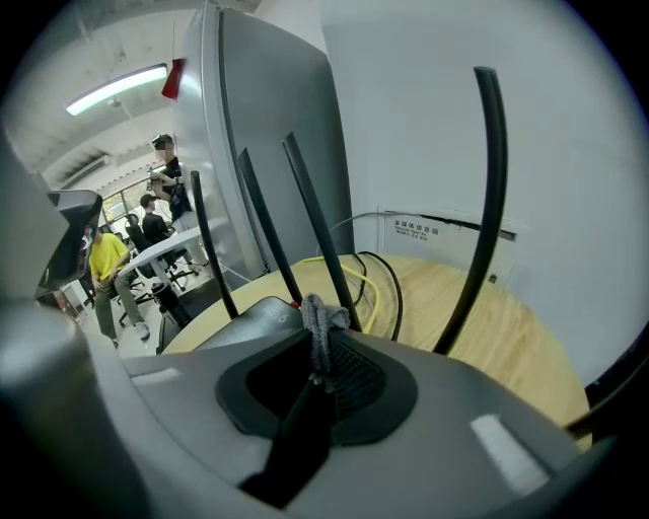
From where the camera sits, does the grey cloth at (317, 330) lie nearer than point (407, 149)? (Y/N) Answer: Y
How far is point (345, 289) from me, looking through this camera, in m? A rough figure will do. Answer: about 0.13 metres
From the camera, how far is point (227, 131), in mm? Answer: about 227 millimetres
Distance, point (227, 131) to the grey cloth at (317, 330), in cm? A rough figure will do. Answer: about 38 centimetres
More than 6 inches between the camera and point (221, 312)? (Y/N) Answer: Y
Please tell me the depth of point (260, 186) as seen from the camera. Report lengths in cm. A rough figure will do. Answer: about 32 centimetres
